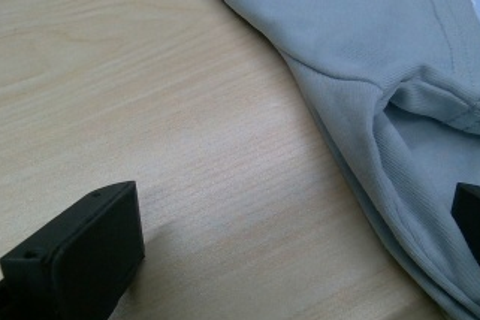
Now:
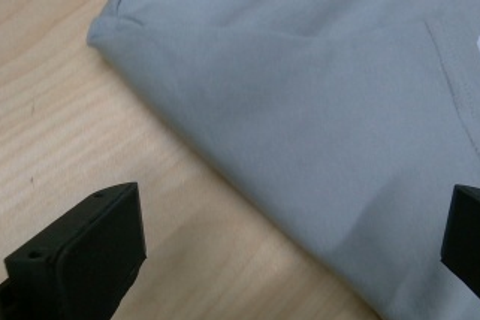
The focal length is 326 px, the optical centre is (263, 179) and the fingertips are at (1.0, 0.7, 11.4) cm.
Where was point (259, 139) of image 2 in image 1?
out of view
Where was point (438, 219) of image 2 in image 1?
[379, 6]
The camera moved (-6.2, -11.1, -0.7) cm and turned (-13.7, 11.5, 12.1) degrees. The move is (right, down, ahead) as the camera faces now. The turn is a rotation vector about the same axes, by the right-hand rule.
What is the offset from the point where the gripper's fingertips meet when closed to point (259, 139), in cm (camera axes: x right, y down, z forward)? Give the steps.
In image 1: out of view, so can't triangulate
Depth ≈ 12.9 cm
Right of the camera = (x - centre x) · depth / focal length = (259 - 263) · 12.9 / 326 = -0.2 cm
Down from the camera = (y - centre y) · depth / focal length = (139 - 179) · 12.9 / 326 = -1.6 cm
Offset = (right, down, depth) - fingertips = (-0.2, -1.6, 12.9) - (1.0, 0.7, 11.4) = (-1.2, -2.3, 1.5) cm
Between the fingers? no
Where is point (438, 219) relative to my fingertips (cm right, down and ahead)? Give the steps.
In image 1: (379, 6)
Lens distortion: small
Corrected for the turn = (379, 6) rotated by (13.7, -11.5, -12.1) degrees = (272, -118)
Disparity in y = -118 - 219 = -337 px
Pixels from centre = -118 - 179 = -297 px
Depth = (focal length · move down - pixels from centre · move ahead) / disparity = (326 · (-11.1) - (-297) · (-0.7)) / (-337) = (-3618.6 - 207.9) / (-337) = -3826.5 / (-337) = 11.4 cm
Right of the camera = (x - centre x) · depth / focal length = (438 - 263) · 11.4 / 326 = 6.1 cm
Down from the camera = (y - centre y) · depth / focal length = (219 - 179) · 11.4 / 326 = 1.4 cm
Offset = (right, down, depth) - fingertips = (6.1, 1.4, 11.4) - (1.0, 0.7, 11.4) = (5.1, 0.7, 0.0) cm
Between the fingers? no
